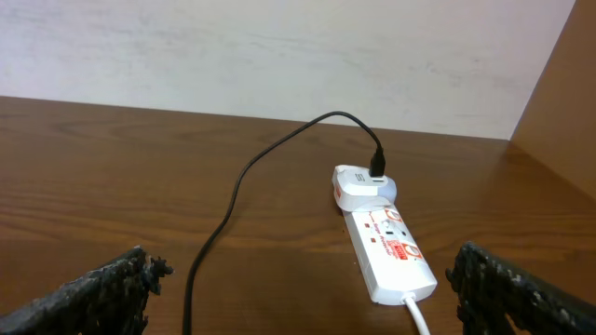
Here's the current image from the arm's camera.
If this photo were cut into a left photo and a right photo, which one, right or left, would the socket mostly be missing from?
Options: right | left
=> left
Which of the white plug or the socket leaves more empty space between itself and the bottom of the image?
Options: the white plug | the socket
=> the white plug
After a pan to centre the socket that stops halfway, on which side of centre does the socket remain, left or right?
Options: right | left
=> right
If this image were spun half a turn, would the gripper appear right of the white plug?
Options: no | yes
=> yes
